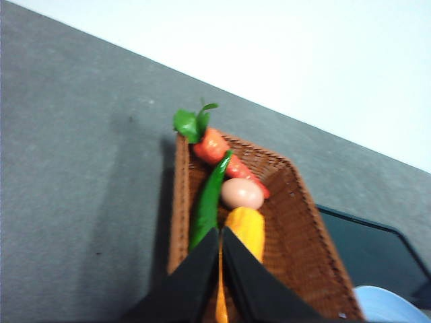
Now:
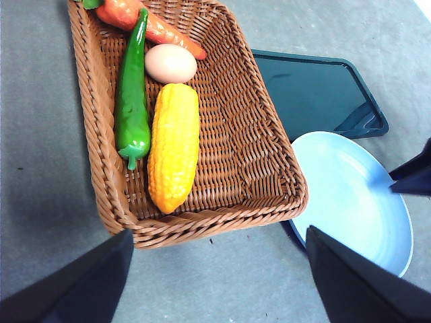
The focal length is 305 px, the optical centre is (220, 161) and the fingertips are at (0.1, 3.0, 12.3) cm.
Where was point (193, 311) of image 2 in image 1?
out of view
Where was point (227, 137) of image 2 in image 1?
[285, 271]
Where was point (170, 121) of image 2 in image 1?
[239, 235]
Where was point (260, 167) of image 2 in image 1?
[319, 306]
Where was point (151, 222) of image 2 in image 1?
out of view
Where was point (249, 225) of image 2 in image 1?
out of view
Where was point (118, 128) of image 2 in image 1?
[192, 234]
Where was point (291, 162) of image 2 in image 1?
[355, 304]
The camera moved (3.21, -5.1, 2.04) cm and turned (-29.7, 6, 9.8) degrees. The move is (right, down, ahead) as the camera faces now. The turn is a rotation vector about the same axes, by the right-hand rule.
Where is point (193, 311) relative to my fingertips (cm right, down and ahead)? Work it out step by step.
Match in image 1: out of view, so can't triangulate
Depth ≈ 27.2 cm
Right of the camera = (x - centre x) · depth / focal length = (193 - 220) · 27.2 / 305 = -2.4 cm
Down from the camera = (y - centre y) · depth / focal length = (311 - 161) · 27.2 / 305 = 13.4 cm
Offset = (right, down, depth) - fingertips = (-2.4, 13.4, 27.2) - (0.1, 3.0, 12.3) = (-2.5, 10.4, 14.9) cm
Between the fingers? no
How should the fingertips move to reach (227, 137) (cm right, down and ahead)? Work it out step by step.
Match in image 1: (285, 271)
Lens distortion: small
Without the rotation = (285, 271) rotated by (29.7, -6, -9.8) degrees = (253, 99)
Shift in y = 99 - 137 = -38 px
Pixels from centre = 99 - 161 = -62 px
Depth = (focal length · move down - pixels from centre · move ahead) / shift = (305 · (-5.1) - (-62) · 2.04) / (-38) = (-1555.5 - (-126.48)) / (-38) = -1429.02 / (-38) = 37.6 cm
Right of the camera = (x - centre x) · depth / focal length = (227 - 220) · 37.6 / 305 = 0.9 cm
Down from the camera = (y - centre y) · depth / focal length = (137 - 161) · 37.6 / 305 = -3.0 cm
Offset = (right, down, depth) - fingertips = (0.9, -3.0, 37.6) - (0.1, 3.0, 12.3) = (0.8, -6.0, 25.3) cm
Between the fingers? no
